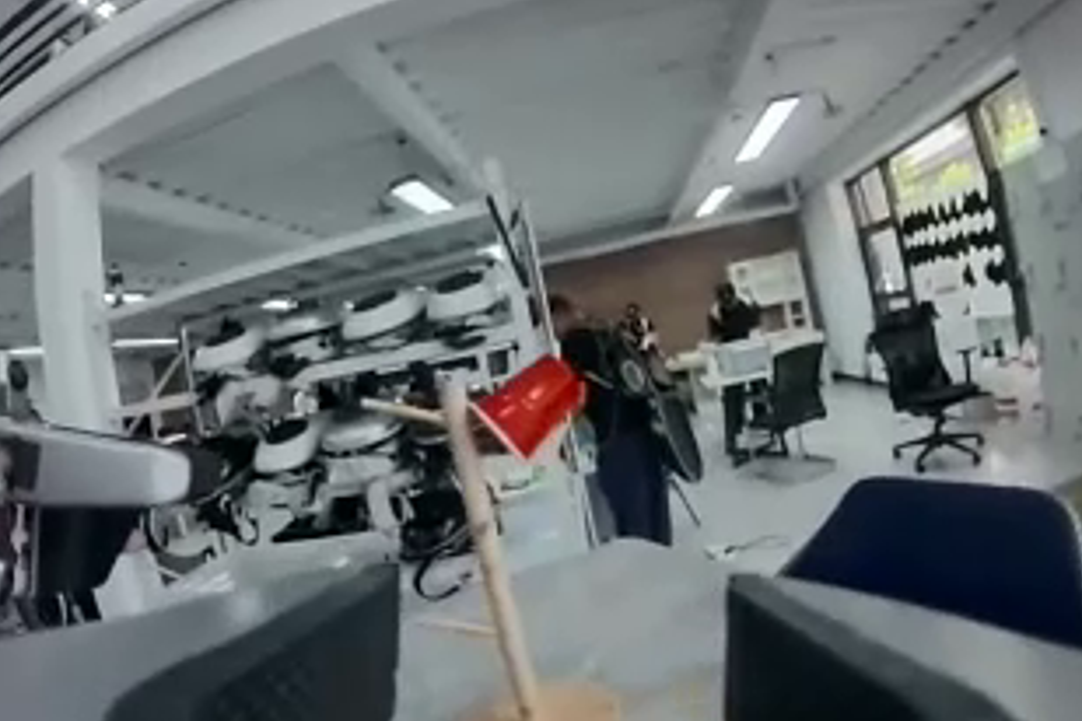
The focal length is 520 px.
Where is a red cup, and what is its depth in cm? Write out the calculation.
Pixel: (519, 407)
Opposite edges: (495, 435), (574, 372)
Size in the image = sqrt((574 - 495)**2 + (435 - 372)**2) = 101 px
Real size ~ 8.2 cm
Depth = focal length * real size / size in the image = 520 * 8.2 / 101 = 42.2 cm
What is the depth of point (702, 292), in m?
5.20
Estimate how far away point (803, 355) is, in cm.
363.7
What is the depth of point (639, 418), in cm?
245.2
